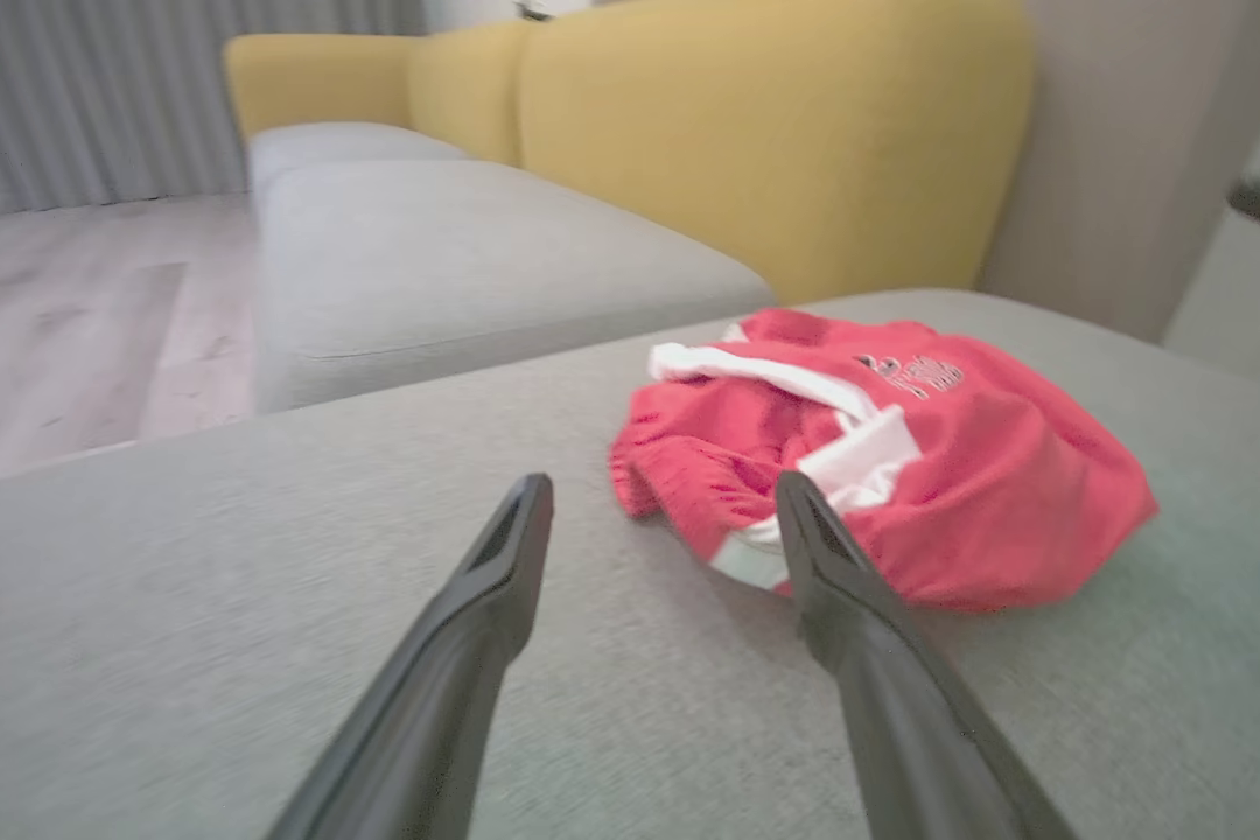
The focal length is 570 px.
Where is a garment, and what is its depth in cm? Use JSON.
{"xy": [984, 488], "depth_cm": 15.0}
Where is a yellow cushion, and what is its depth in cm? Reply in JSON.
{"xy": [797, 126], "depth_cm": 69.0}
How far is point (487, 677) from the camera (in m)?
0.072
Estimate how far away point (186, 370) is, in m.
1.147
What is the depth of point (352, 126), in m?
2.023
